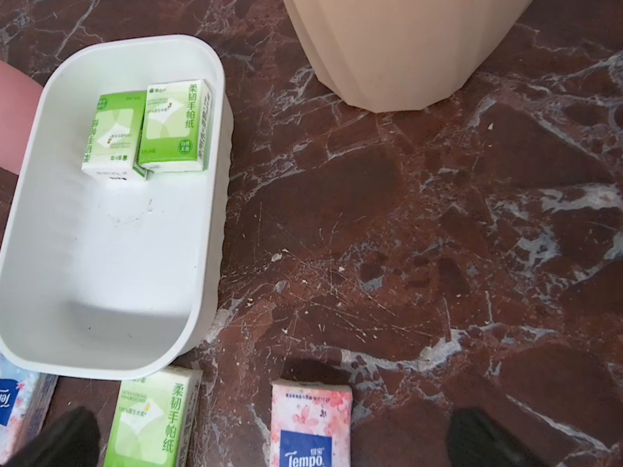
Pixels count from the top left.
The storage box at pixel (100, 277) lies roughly 10.8 inches from the fingertips.
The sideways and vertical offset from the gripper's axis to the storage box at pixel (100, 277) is 6.0 inches to the left and 4.3 inches down.
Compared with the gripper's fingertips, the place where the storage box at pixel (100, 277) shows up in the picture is higher.
